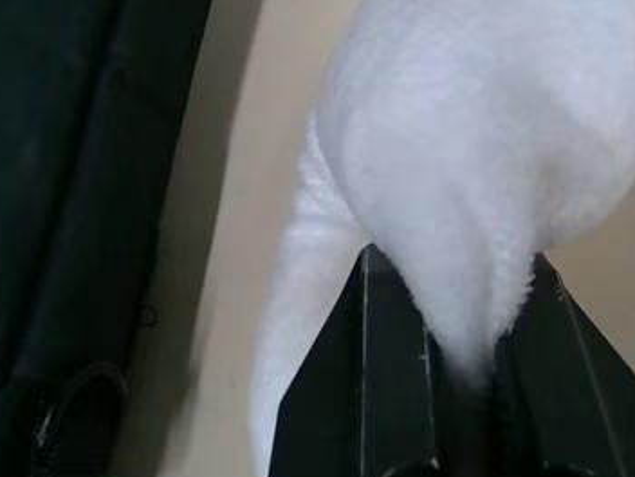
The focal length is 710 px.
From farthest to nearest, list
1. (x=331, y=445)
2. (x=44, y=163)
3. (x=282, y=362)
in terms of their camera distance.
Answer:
1. (x=44, y=163)
2. (x=282, y=362)
3. (x=331, y=445)

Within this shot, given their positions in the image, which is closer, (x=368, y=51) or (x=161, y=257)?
(x=368, y=51)

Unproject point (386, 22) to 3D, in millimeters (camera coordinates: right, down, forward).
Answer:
(8, -24, 77)

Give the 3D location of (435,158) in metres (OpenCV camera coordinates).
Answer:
(0.011, -0.008, 0.068)

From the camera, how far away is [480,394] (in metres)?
0.067

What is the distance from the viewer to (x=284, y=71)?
17.1cm

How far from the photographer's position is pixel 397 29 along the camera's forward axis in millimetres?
75

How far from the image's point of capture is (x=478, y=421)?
68 millimetres

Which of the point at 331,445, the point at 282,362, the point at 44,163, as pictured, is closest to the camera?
the point at 331,445

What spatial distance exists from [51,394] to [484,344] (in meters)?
0.086

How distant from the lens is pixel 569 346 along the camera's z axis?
0.209 ft

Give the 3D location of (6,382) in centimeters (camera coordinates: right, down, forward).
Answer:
(-5.0, 2.3, 12.1)

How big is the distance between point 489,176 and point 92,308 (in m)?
0.091

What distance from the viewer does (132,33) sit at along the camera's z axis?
0.460 ft

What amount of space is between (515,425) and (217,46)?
0.476 ft

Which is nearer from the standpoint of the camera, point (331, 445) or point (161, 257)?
point (331, 445)

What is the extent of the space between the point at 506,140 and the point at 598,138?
0.012 m

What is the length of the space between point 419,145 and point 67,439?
90mm

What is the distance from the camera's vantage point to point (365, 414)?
0.198 ft

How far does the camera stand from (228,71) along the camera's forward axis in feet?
0.587

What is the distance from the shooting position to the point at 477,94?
0.069 meters

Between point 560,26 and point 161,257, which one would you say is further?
point 161,257
